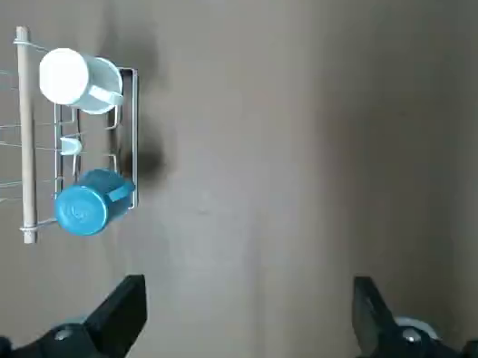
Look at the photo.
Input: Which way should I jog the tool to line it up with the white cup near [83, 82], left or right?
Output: For the white cup near [83, 82], it's left.
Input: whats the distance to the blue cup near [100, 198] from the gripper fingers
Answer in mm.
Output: About 331 mm.
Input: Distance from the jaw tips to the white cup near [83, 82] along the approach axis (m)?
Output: 0.266 m ahead.
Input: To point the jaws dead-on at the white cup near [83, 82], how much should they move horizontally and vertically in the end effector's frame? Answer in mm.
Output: Move the gripper 214 mm to the left and 118 mm up.
